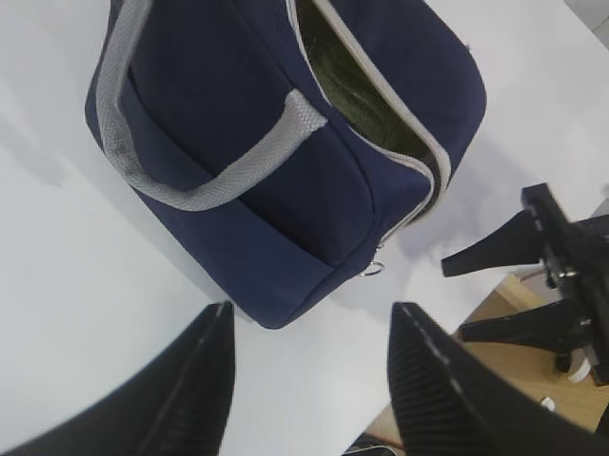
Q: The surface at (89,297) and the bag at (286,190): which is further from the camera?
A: The surface at (89,297) is the more distant one.
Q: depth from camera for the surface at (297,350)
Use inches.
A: Its depth is about 14.8 in.
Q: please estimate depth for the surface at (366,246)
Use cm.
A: About 23.0 cm from the camera.
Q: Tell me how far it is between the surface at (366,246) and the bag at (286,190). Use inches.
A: About 1.9 in, straight-line.
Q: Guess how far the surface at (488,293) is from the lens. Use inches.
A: Around 18.2 in.
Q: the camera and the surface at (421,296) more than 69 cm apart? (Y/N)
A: N
